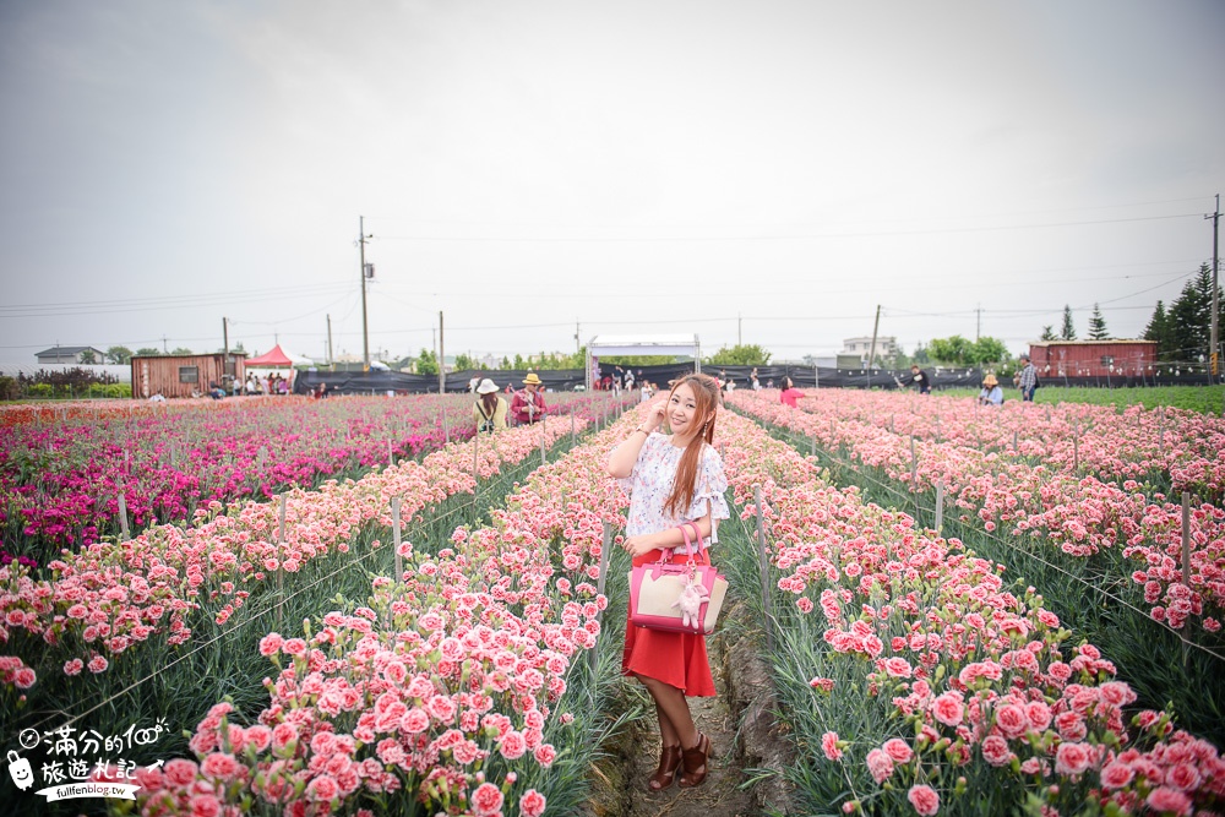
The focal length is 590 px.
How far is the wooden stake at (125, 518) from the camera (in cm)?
337.5
